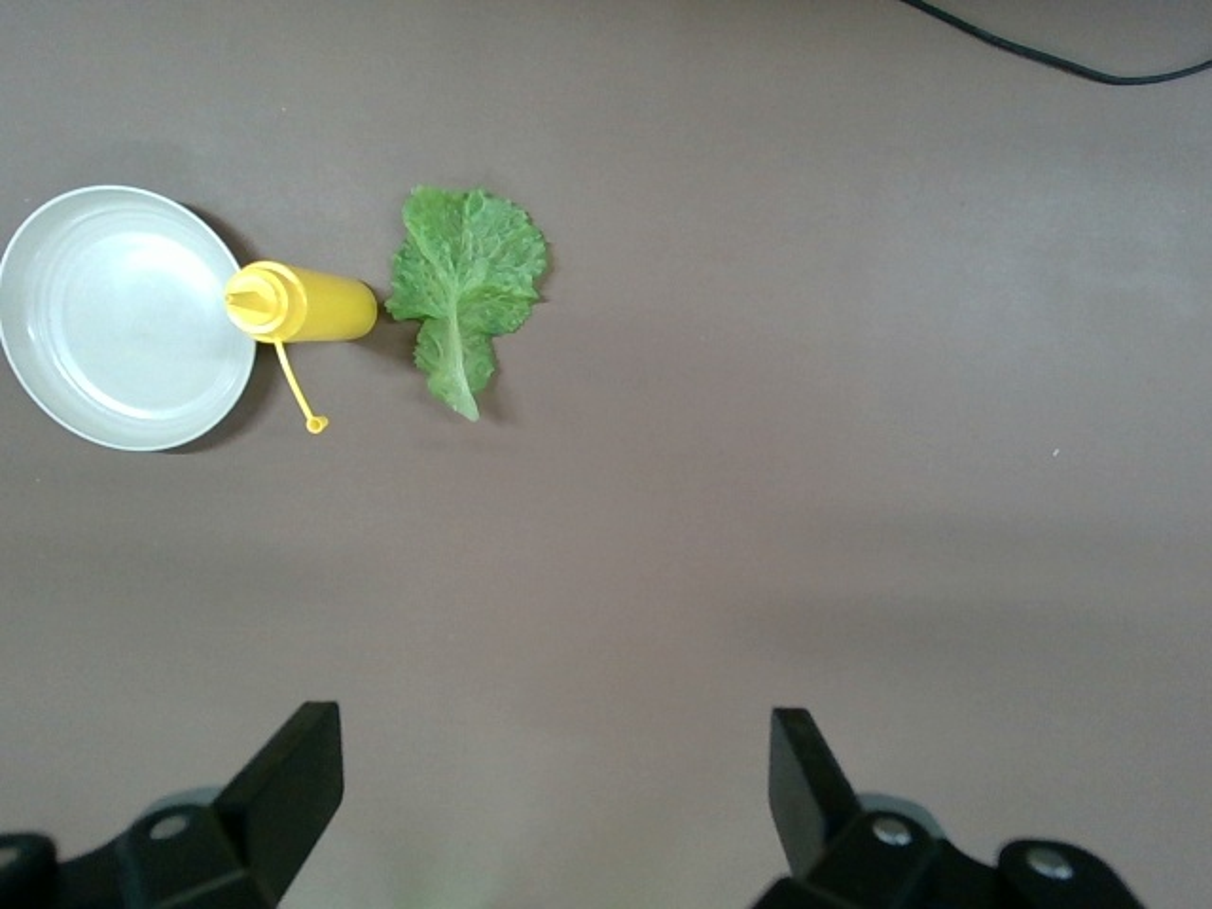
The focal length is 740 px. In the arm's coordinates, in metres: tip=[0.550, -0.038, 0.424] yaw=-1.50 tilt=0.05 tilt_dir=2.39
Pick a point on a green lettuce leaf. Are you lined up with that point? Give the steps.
Green lettuce leaf: pixel (474, 254)
Where the gripper would land: (610, 454)
Error right in the image ≈ -0.098 m
Error up in the image ≈ 0.154 m
Image right, in the arm's axes = (cos(yaw), sin(yaw)) = (cos(-1.50), sin(-1.50)) = (0.071, -0.997)
Image up, in the arm's axes = (-sin(yaw), cos(yaw)) = (0.997, 0.071)
Move = error right × image right + error up × image up = -0.098 × (0.071, -0.997) + 0.154 × (0.997, 0.071) = (0.147, 0.109) m
New position = tip + move = (0.550, -0.038) + (0.147, 0.109) = (0.697, 0.071) m
Distance to move = √(0.147² + 0.109²) = 0.183 m
Lined up (within 0.02 m)? 0.183 ≥ 0.02, so no
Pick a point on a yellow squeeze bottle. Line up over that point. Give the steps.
Yellow squeeze bottle: pixel (279, 303)
Where the gripper would land: (610, 454)
Error right in the image ≈ -0.187 m
Error up in the image ≈ 0.112 m
Image right, in the arm's axes = (cos(yaw), sin(yaw)) = (cos(-1.50), sin(-1.50)) = (0.071, -0.997)
Image up, in the arm's axes = (-sin(yaw), cos(yaw)) = (0.997, 0.071)
Move = error right × image right + error up × image up = -0.187 × (0.071, -0.997) + 0.112 × (0.997, 0.071) = (0.098, 0.194) m
New position = tip + move = (0.550, -0.038) + (0.098, 0.194) = (0.648, 0.156) m
Distance to move = √(0.098² + 0.194²) = 0.217 m
Lined up before the move (within 0.02 m)? 0.217 ≥ 0.02, so no
